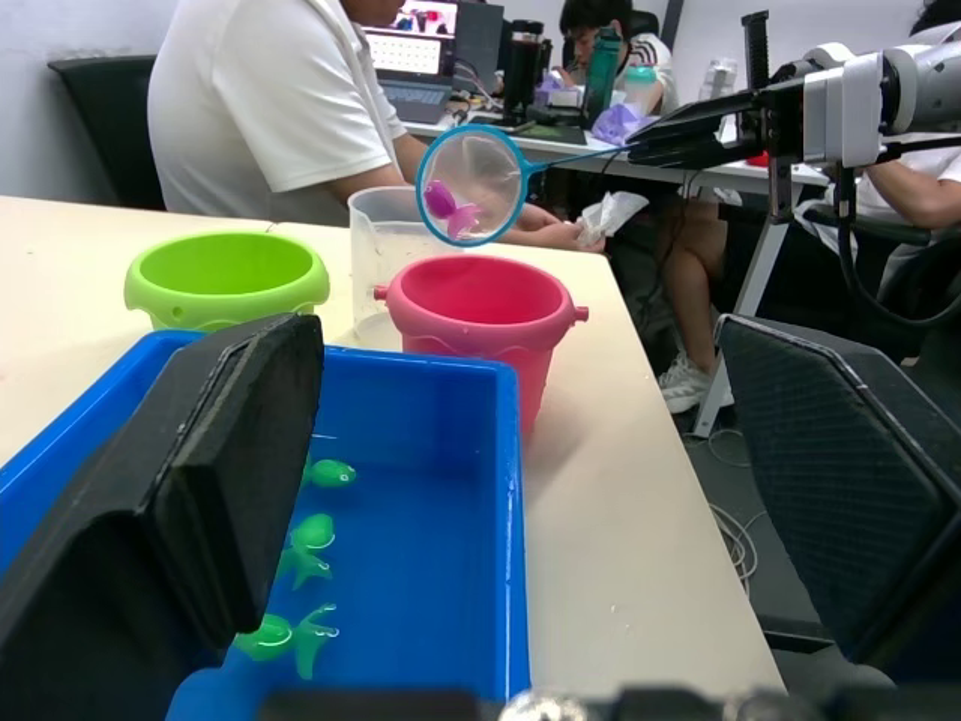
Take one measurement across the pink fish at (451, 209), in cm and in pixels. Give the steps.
Actual span ~ 4.0 cm
Edges: (428, 186), (470, 229)
Span in the image = sqrt((470 - 428)**2 + (229 - 186)**2) = 60 px
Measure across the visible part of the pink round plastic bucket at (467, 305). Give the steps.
Actual span ~ 10.5 cm
Edges: (410, 265), (548, 361)
Span in the image = sqrt((548 - 410)**2 + (361 - 265)**2) = 168 px
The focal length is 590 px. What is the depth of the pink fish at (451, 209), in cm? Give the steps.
Distance from the camera = focal length * actual span / span in the image = 590 * 4.0 / 60 = 39.3 cm
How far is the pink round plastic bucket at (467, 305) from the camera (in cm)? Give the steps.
Distance from the camera = focal length * actual span / span in the image = 590 * 10.5 / 168 = 36.9 cm
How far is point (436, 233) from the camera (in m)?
0.395
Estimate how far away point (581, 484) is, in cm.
34.9
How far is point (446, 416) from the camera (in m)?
0.306
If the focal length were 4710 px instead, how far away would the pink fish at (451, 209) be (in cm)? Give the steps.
Distance from the camera = focal length * actual span / span in the image = 4710 * 4.0 / 60 = 314.0 cm
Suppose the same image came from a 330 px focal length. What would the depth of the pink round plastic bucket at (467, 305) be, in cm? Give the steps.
Distance from the camera = focal length * actual span / span in the image = 330 * 10.5 / 168 = 20.6 cm
